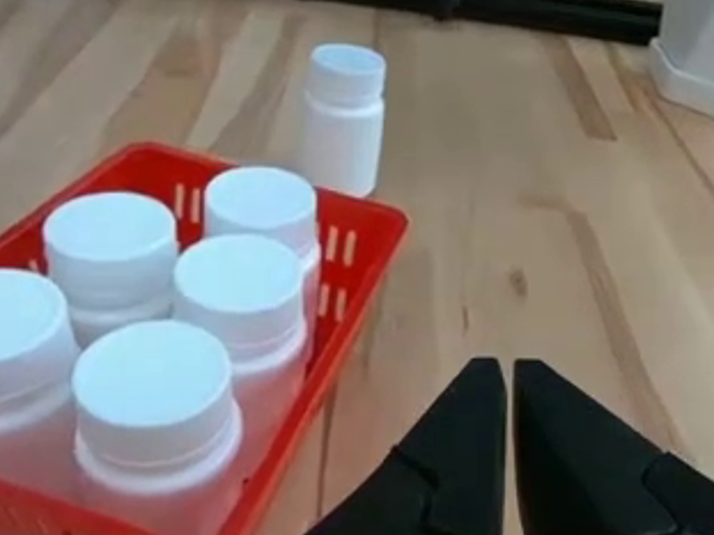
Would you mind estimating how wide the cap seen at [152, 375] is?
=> 3.4cm
